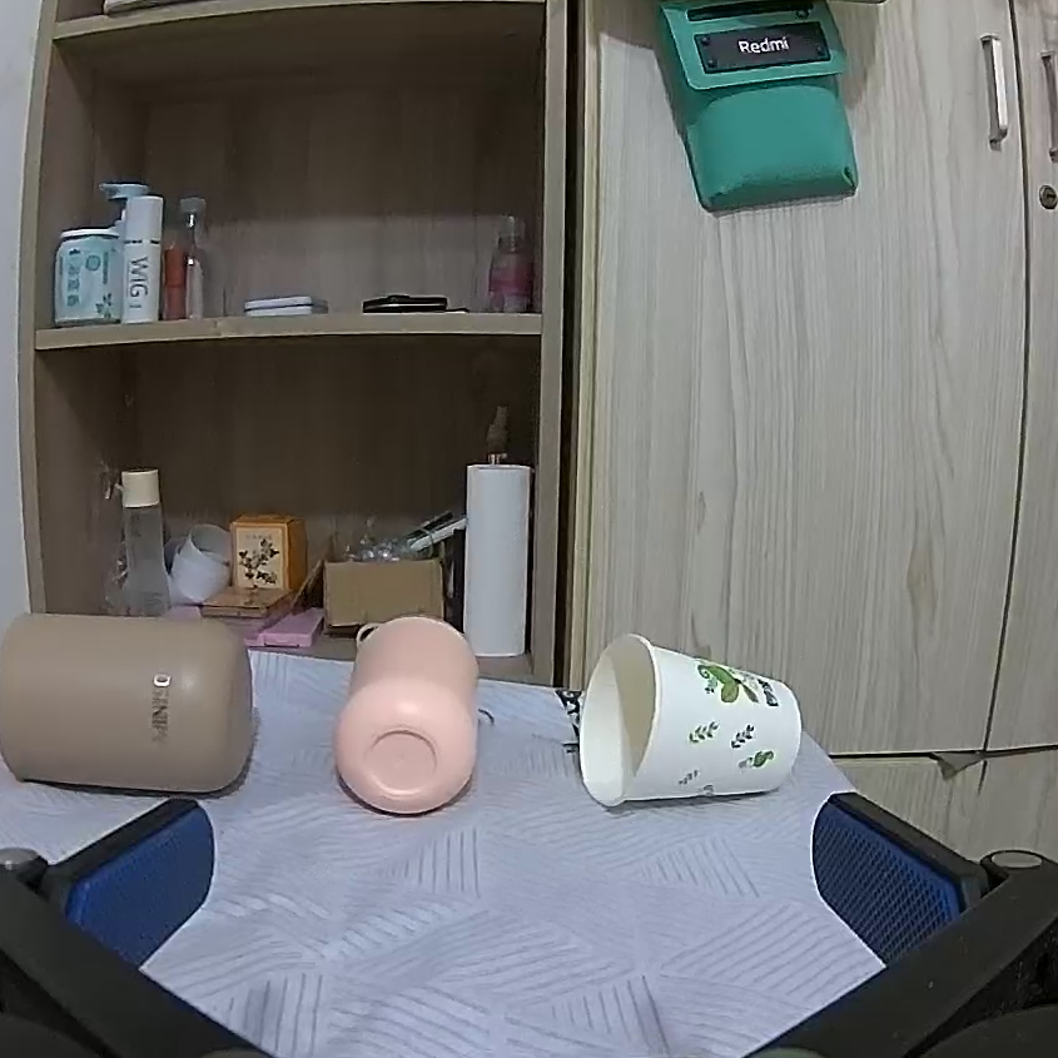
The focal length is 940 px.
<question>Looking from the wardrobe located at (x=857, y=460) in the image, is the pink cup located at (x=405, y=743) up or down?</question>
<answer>down</answer>
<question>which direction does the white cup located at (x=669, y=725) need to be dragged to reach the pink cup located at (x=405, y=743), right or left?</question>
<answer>left</answer>
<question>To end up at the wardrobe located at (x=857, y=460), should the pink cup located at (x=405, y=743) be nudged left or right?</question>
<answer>right</answer>
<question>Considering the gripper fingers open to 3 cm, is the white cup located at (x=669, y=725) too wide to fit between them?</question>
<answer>Yes.</answer>
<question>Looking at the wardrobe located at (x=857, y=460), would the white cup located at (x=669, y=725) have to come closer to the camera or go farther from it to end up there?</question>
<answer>farther</answer>
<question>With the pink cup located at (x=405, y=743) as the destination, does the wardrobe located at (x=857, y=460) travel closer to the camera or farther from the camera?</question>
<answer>closer</answer>
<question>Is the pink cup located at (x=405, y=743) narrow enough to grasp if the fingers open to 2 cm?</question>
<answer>No.</answer>
